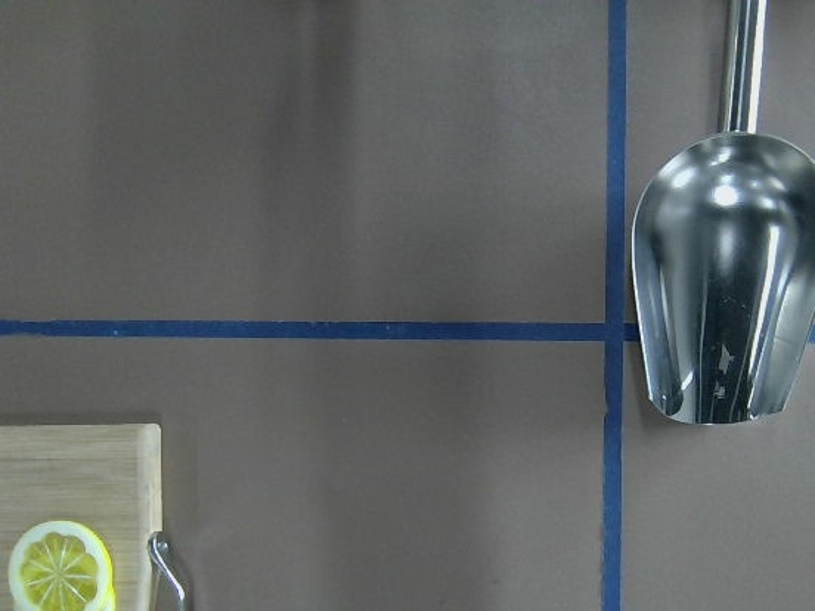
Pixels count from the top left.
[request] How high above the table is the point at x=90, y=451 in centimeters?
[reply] 1.7
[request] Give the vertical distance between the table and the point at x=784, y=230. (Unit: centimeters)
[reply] 3.5
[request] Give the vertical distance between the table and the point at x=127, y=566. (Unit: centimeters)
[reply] 1.8
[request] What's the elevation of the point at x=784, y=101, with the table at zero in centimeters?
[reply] 0.0
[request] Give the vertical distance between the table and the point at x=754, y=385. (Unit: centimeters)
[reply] 2.2
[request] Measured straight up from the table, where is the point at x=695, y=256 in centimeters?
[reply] 3.1
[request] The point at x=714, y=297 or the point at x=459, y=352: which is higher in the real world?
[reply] point at x=714, y=297
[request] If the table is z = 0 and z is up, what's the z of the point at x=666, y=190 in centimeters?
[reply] 3.0
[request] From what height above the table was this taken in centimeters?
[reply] 38.8
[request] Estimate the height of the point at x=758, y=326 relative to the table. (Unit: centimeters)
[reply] 2.8
